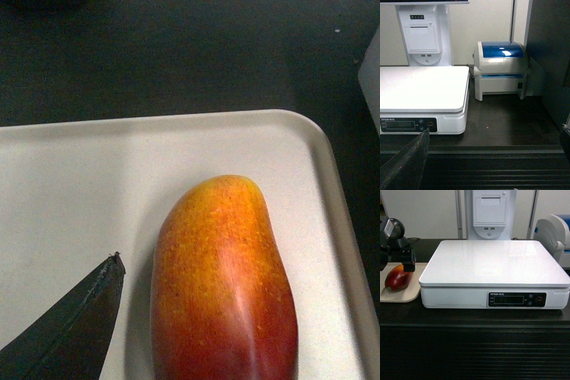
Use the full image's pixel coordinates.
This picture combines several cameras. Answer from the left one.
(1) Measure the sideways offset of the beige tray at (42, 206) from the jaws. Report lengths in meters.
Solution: left 0.119 m
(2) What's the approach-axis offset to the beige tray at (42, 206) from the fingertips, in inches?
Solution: 3.6 in
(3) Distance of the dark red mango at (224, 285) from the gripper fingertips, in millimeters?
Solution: 17 mm
